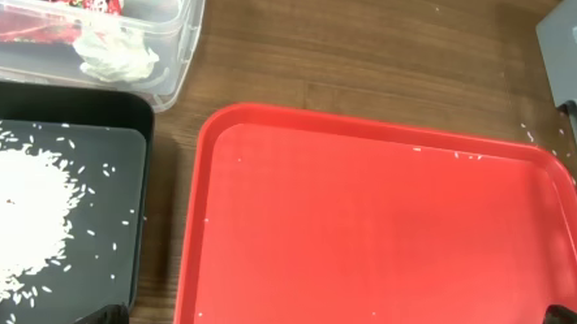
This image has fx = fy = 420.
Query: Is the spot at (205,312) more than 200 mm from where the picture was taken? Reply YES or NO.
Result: YES
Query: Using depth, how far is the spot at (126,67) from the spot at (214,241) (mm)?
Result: About 163 mm
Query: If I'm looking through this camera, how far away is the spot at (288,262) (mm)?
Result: About 357 mm
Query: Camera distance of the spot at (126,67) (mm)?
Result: About 373 mm
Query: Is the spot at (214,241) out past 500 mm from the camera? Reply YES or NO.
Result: NO
